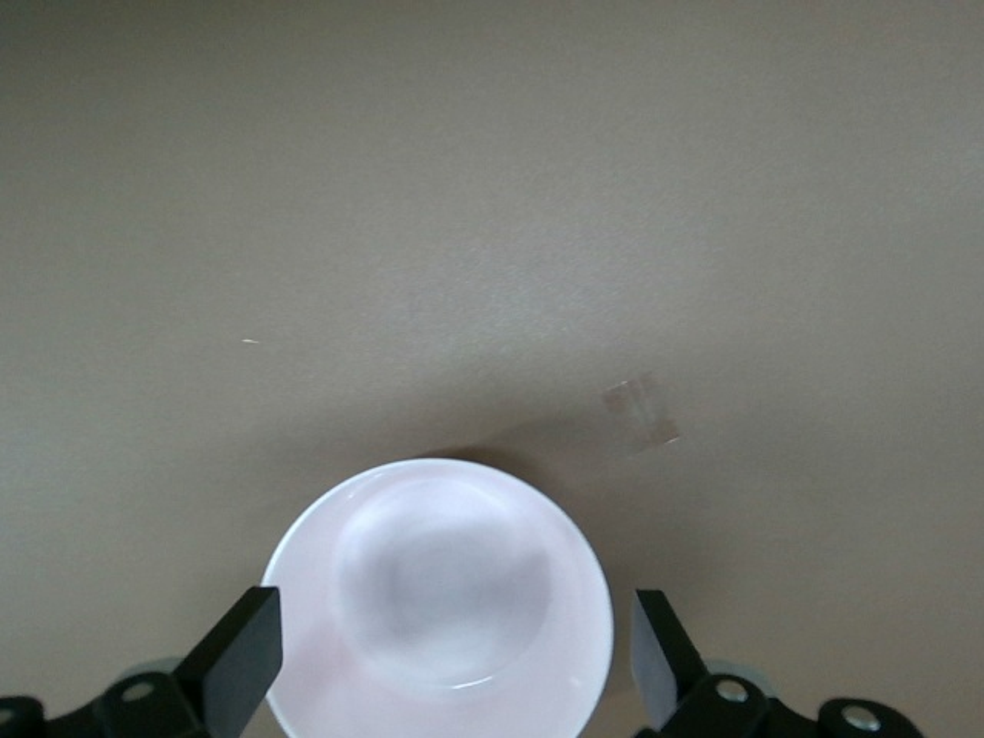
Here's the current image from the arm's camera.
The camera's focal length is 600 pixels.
Relative to the gripper, the pink bowl at pixel (438,597) is on the left.
To be level with the pink bowl at pixel (438,597), the gripper must still advance 0.074 metres.
